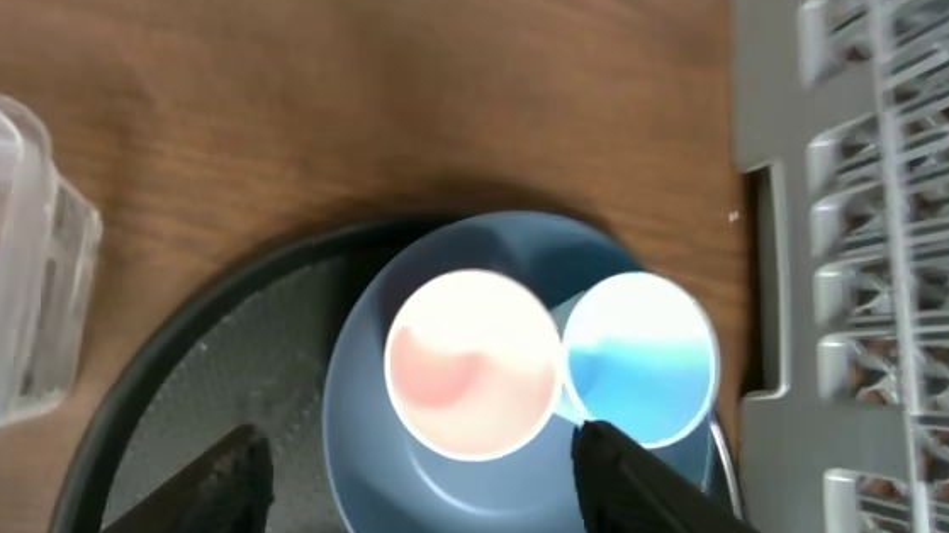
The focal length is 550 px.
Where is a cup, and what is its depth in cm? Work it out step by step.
Position in the image: (472, 348)
Edges: (407, 300), (538, 430)
Apparent size = √((538 - 407)² + (430 - 300)²) = 185 px
Real size ≈ 7.6 cm
Distance from the camera = focal length × real size / apparent size = 550 × 7.6 / 185 = 22.6 cm
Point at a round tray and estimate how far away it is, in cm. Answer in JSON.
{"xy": [226, 370], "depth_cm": 28.9}
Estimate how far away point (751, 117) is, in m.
0.38
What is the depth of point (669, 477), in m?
0.07
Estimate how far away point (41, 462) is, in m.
0.27
